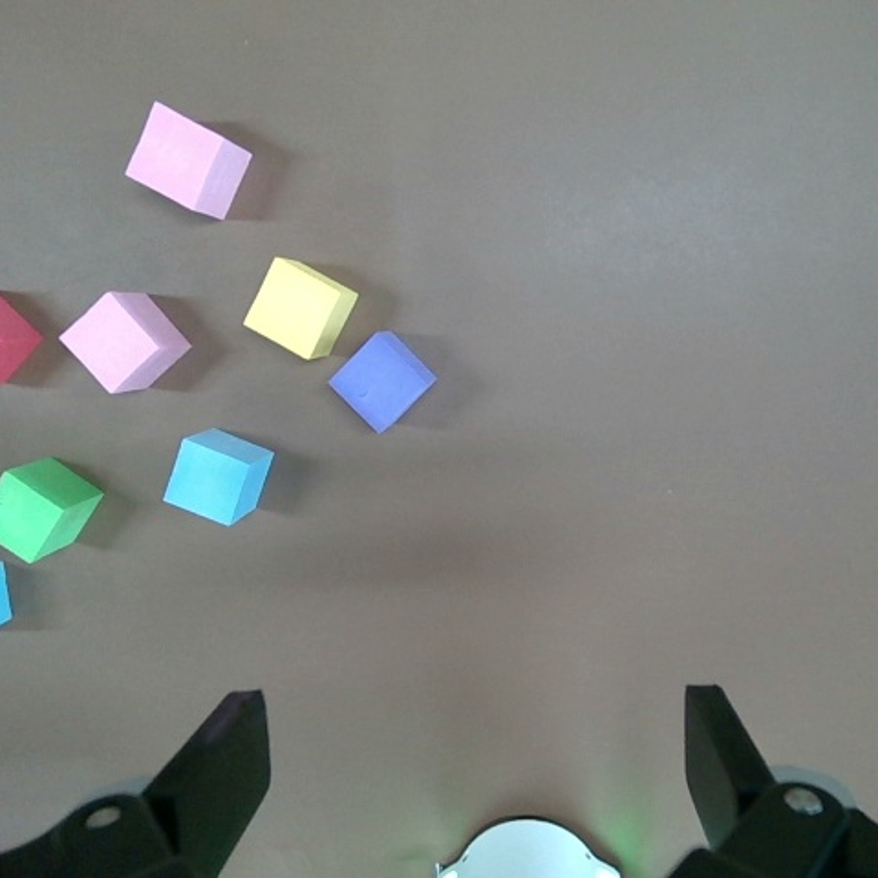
Is the light blue block at (220, 467)'s width under 2 in? -> no
